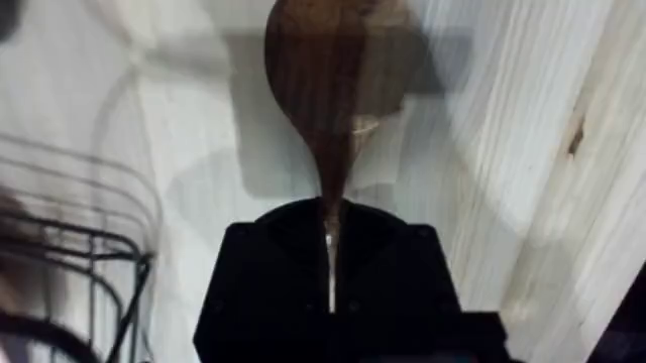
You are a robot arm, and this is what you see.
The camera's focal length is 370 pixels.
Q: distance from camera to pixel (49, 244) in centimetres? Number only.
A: 23.5
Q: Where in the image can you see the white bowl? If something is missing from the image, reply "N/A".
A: N/A
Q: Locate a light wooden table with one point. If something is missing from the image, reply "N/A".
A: (525, 151)
